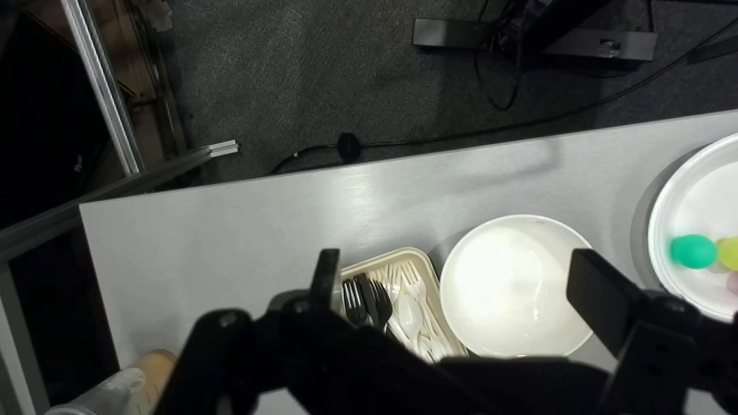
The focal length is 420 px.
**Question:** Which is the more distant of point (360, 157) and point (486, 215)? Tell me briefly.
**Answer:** Probably point (360, 157).

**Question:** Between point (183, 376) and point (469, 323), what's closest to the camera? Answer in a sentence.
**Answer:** Point (183, 376) is closer.

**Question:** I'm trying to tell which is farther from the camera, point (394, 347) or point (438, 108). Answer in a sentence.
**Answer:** I think point (438, 108).

